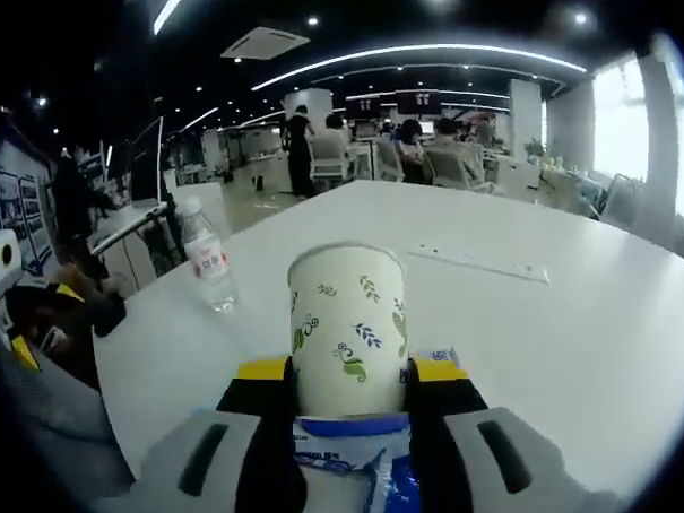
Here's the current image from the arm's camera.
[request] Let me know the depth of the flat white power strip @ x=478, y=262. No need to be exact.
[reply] The camera is 40 cm from the flat white power strip @ x=478, y=262.
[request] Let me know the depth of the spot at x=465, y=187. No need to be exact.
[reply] The camera is 175 cm from the spot at x=465, y=187.
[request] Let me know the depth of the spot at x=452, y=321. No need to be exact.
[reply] The camera is 28 cm from the spot at x=452, y=321.
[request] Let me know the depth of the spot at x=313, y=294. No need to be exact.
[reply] The camera is 11 cm from the spot at x=313, y=294.
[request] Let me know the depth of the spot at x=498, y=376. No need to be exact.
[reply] The camera is 20 cm from the spot at x=498, y=376.
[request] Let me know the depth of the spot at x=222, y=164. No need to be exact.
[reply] The camera is 508 cm from the spot at x=222, y=164.
